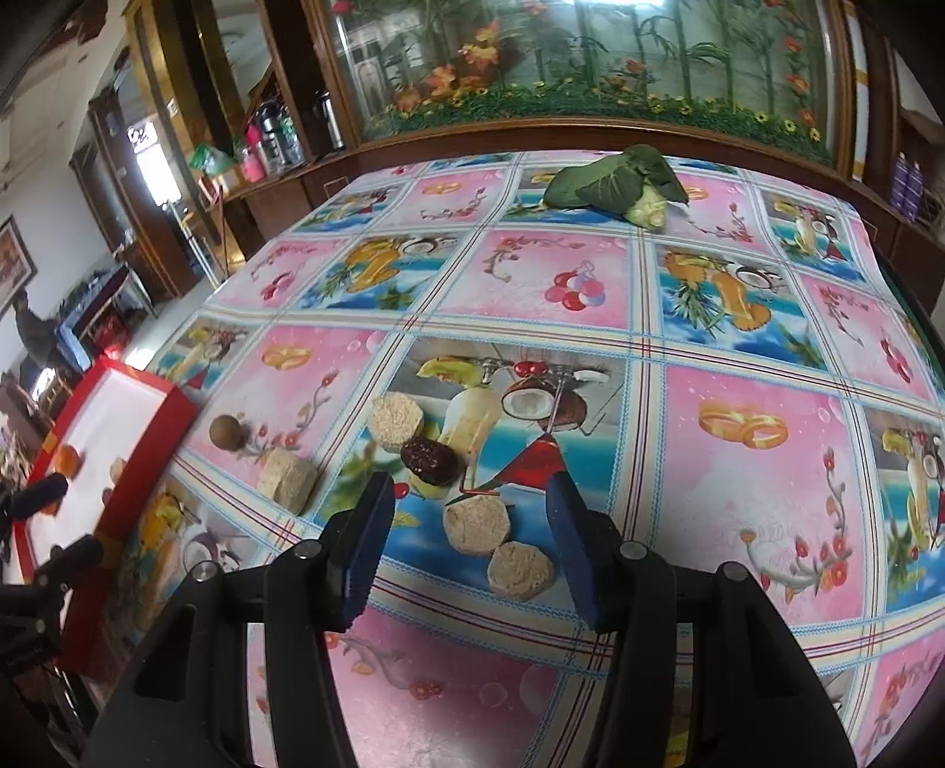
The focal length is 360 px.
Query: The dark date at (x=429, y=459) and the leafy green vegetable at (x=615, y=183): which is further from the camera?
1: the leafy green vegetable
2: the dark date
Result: 1
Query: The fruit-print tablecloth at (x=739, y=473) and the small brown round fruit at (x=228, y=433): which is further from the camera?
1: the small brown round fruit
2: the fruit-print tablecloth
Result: 1
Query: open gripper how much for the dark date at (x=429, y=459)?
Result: 0.7 inches
